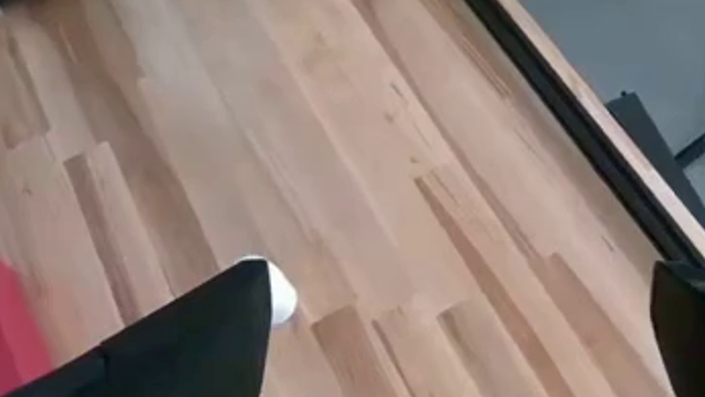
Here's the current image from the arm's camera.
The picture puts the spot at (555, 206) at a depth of 54.8 centimeters.
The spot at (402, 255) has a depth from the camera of 55.2 centimeters.
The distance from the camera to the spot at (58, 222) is 60.4 centimeters.
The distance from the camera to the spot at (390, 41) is 63.4 centimeters.
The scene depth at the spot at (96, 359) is 7.5 centimeters.
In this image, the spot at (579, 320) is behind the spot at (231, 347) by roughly 42.1 centimeters.
